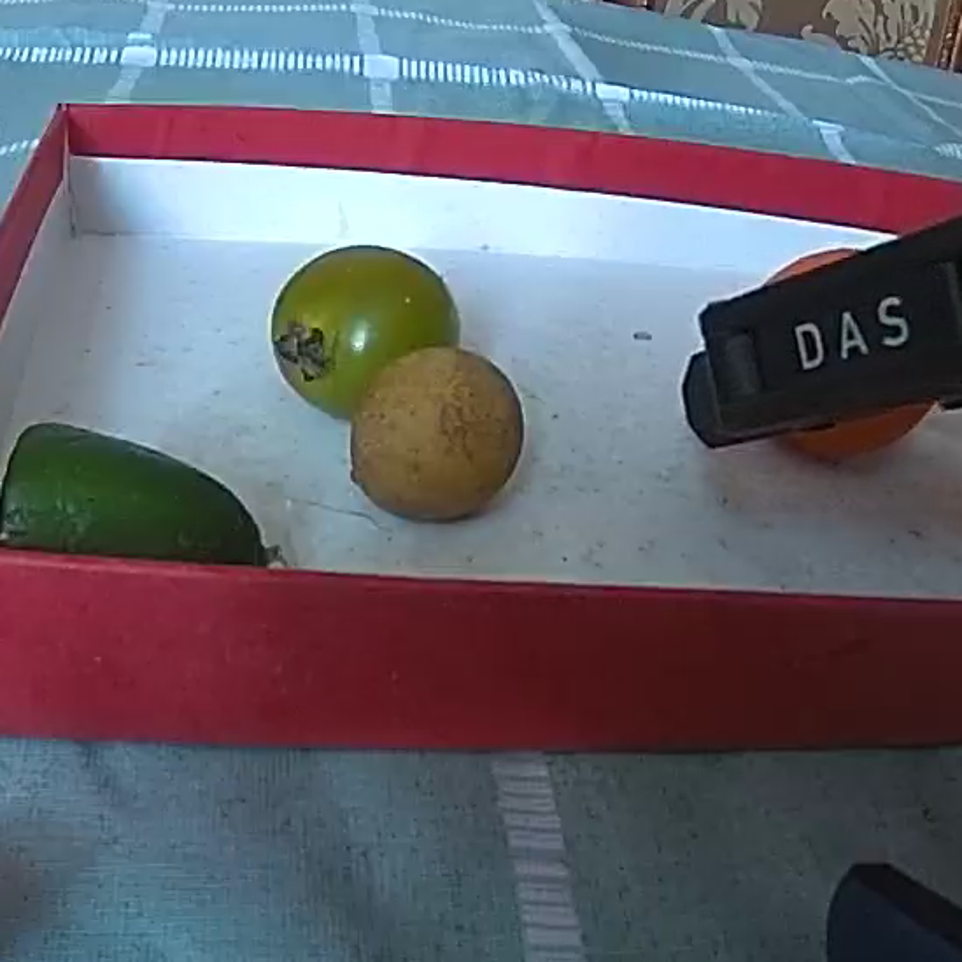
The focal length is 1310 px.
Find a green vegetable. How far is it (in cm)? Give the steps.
Position in the image: (79, 493)
Edge pixels: (4, 483), (240, 503)
Span in the image = √((240 - 4)² + (503 - 483)²) = 237 px
Physical span ≈ 3.4 cm
Distance = focal length · physical span / span in the image = 1310 · 3.4 / 237 = 18.8 cm
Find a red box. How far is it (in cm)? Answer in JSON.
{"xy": [148, 207], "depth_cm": 31.1}
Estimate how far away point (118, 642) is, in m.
0.164
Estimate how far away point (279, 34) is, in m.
0.496
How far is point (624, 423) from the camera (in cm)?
26.5
